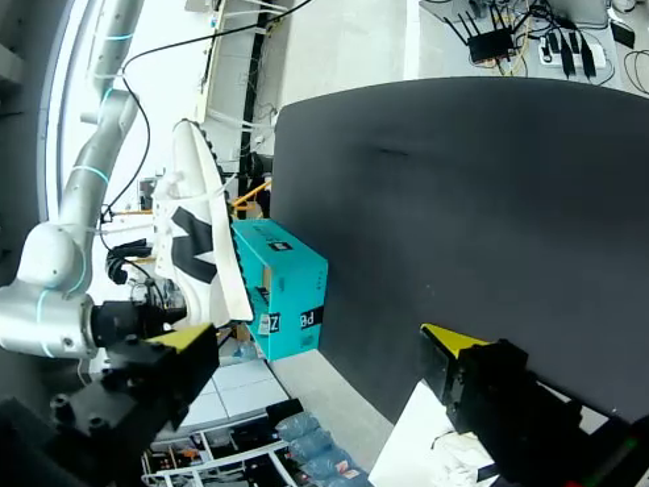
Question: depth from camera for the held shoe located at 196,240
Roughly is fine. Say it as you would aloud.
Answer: Thirty-one centimetres

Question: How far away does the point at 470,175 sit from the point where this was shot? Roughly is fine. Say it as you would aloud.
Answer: Thirty-six centimetres

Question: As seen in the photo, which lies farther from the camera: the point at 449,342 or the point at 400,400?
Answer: The point at 400,400

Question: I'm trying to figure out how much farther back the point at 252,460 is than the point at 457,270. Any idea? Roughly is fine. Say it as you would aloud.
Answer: One hundred sixty-four centimetres

